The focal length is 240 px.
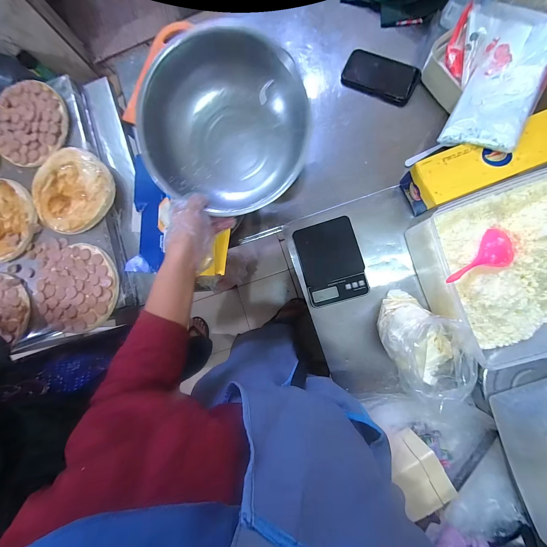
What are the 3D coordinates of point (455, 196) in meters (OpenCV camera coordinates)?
(0.333, -0.141, 0.447)

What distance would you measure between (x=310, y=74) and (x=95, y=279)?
0.70 metres

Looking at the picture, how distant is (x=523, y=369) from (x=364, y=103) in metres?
0.64

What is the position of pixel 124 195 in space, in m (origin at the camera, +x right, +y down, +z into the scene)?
(-0.367, -0.193, 0.603)

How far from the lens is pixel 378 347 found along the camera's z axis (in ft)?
1.72

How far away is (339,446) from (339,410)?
0.242 ft

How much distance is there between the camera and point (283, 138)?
425 millimetres

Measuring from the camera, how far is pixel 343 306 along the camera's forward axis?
0.54 metres

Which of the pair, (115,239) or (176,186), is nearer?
(176,186)

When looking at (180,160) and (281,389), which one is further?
(180,160)

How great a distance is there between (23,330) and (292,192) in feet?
2.36

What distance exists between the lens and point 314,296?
1.768 ft

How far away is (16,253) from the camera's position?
581 mm

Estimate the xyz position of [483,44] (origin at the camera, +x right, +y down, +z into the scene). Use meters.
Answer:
(0.425, -0.462, 0.493)

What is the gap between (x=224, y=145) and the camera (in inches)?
17.74

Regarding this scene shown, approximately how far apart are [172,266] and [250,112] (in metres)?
0.30

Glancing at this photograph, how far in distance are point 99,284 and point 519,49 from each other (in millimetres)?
994

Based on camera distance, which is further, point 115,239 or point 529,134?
point 115,239

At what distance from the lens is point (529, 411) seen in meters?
0.42

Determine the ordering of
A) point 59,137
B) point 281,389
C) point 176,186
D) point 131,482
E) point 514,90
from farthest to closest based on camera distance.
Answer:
point 59,137 → point 514,90 → point 176,186 → point 281,389 → point 131,482

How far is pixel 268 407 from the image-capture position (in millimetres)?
275

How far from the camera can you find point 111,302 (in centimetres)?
54.1

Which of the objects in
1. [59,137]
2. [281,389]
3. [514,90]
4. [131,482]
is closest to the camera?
[131,482]
